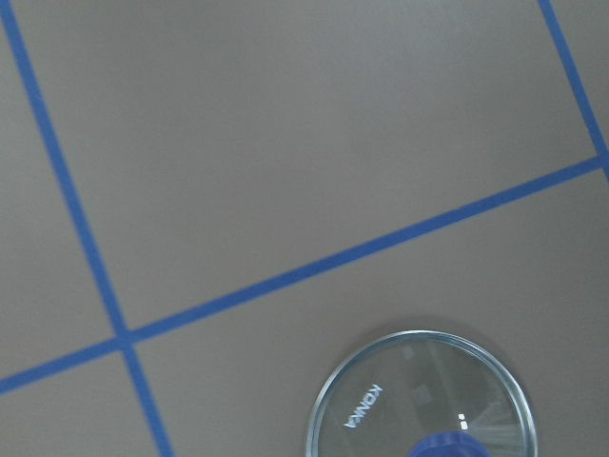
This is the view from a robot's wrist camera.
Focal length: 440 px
Q1. How far back from the lens is pixel (439, 137)?
A1. Approx. 34.3 cm.

Q2. How far is pixel (386, 340) from where the picture was taken?
A2. Approx. 33.0 cm.

Q3. From this vantage point, how far off is pixel (87, 195)?
A3. Approx. 31.8 cm.

